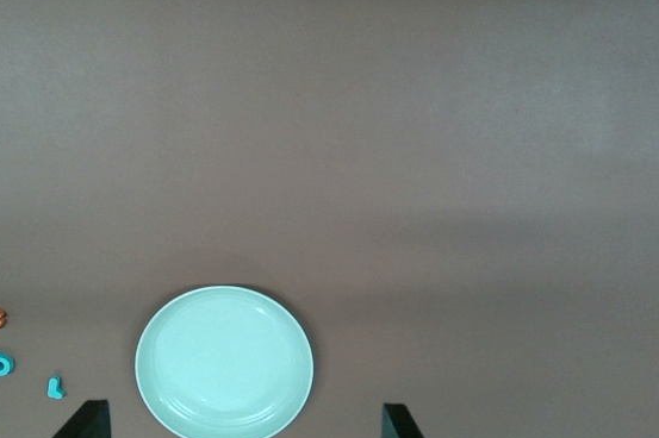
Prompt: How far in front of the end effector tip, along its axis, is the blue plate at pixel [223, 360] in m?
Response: 0.357m

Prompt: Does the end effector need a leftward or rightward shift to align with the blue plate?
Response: left

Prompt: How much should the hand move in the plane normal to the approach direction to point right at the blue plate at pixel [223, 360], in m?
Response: left by 0.052m, down by 0.114m

